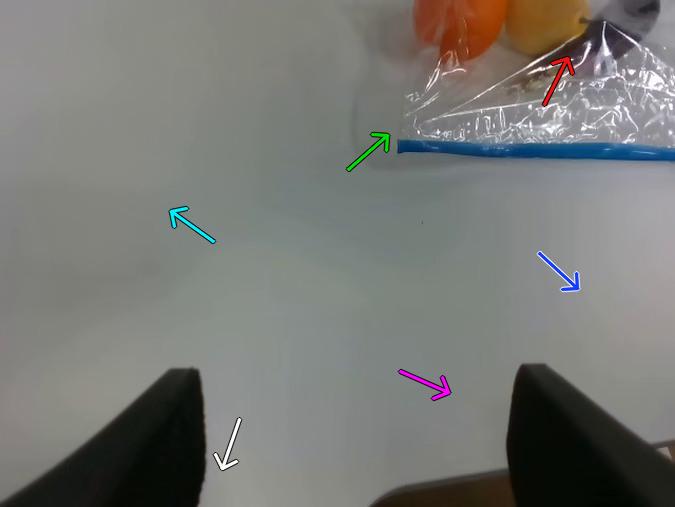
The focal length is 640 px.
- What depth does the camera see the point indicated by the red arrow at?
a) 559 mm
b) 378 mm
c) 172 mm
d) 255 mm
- a
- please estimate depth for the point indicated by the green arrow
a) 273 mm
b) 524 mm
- b
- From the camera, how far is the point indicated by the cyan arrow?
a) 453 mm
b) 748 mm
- a
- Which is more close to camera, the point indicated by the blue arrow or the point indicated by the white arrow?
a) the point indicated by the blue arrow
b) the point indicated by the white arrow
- b
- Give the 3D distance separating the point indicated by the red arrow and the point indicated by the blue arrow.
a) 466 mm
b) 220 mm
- b
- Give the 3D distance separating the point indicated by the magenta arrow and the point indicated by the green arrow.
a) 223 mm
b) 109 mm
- a
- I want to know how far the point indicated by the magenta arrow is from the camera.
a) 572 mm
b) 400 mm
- b
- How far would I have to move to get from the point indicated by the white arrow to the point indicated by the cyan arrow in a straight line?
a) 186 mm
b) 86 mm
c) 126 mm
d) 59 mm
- a
